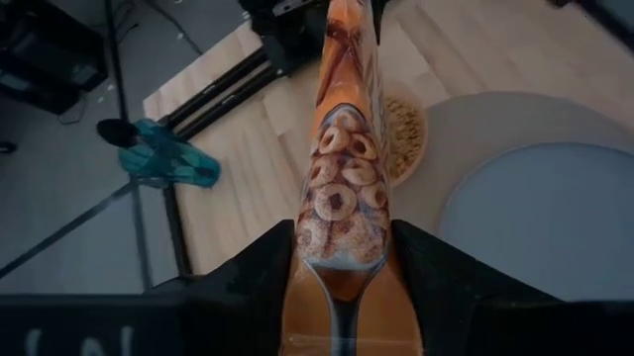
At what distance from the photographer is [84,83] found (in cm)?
240.8

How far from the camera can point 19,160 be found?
8.424 ft

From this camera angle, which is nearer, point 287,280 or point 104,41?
point 287,280

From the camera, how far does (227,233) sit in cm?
56.6

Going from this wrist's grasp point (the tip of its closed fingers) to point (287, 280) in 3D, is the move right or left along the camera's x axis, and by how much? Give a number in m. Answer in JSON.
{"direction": "left", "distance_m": 0.019}

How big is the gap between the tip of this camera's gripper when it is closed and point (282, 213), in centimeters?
43.1

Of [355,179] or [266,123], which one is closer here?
[355,179]

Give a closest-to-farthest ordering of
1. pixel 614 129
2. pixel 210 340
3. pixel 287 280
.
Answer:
pixel 210 340, pixel 287 280, pixel 614 129

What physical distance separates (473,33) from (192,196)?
0.562 meters

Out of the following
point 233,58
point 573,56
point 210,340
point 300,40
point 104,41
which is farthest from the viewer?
point 104,41

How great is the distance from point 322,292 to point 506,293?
0.040 m

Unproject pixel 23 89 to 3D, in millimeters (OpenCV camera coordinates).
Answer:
(-2102, -656, 2256)

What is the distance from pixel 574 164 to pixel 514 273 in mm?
148

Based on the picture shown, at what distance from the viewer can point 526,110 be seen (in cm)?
42.4

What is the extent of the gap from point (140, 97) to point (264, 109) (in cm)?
196.0

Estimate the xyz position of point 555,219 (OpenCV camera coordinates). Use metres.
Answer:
(0.277, 0.044, 0.373)

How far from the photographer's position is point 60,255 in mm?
2046

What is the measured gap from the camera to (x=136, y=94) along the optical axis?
7.201 ft

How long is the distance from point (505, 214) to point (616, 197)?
112 mm

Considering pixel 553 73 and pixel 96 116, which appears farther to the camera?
pixel 96 116

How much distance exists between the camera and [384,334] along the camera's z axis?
0.078m

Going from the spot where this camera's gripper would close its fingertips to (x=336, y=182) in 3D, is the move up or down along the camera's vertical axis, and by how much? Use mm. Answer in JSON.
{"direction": "up", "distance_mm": 19}

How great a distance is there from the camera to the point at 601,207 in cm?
35.8

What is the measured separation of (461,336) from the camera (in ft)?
0.214

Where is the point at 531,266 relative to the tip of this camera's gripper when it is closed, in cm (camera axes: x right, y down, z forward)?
(23.8, 8.0, 26.1)

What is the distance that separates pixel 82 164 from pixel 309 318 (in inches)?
106.29

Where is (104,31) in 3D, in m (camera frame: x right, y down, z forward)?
(-1.751, -1.230, 2.588)
